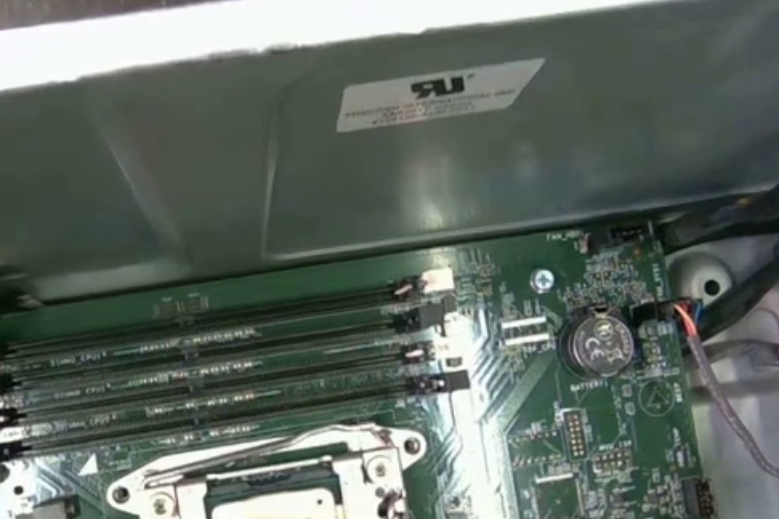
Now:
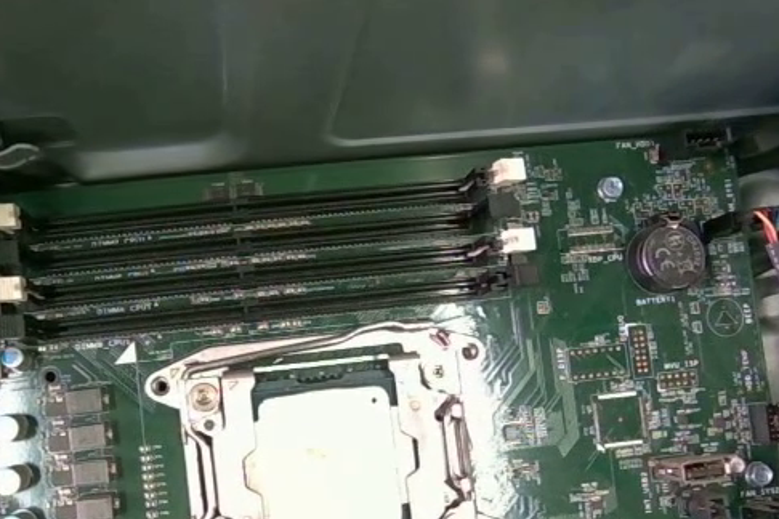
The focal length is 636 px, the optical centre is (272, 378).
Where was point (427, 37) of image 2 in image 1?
[336, 196]
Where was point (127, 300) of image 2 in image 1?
[86, 415]
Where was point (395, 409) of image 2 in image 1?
[340, 507]
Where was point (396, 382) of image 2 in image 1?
[341, 482]
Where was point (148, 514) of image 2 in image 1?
out of view
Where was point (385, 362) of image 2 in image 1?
[330, 463]
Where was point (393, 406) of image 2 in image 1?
[338, 504]
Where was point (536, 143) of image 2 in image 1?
[470, 240]
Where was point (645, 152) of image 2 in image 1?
[575, 243]
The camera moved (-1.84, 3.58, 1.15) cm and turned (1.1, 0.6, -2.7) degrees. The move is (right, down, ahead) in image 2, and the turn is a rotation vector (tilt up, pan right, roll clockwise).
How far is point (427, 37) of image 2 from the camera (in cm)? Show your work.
Same point in image 1: (336, 196)
Lens distortion: small
Without the rotation = (336, 196) rotated by (-1.1, -0.6, 2.7) degrees = (337, 212)
Disparity in y = 212 - 37 = 175 px
Pixels from centre = 212 - 378 = -166 px
Depth = (focal length · move down - pixels from centre · move ahead) / disparity = (636 · 3.58 - (-166) · 1.15) / 175 = (2276.88 - (-190.9)) / 175 = 2467.78 / 175 = 14.1 cm
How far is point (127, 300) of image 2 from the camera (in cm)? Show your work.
Same point in image 1: (86, 415)
Lens distortion: small
Without the rotation = (86, 415) rotated by (-1.1, -0.6, 2.7) degrees = (77, 418)
Disparity in y = 418 - 300 = 118 px
Pixels from centre = 418 - 378 = 40 px
Depth = (focal length · move down - pixels from centre · move ahead) / disparity = (636 · 3.58 - 40 · 1.15) / 118 = (2276.88 - 46) / 118 = 2230.88 / 118 = 18.9 cm
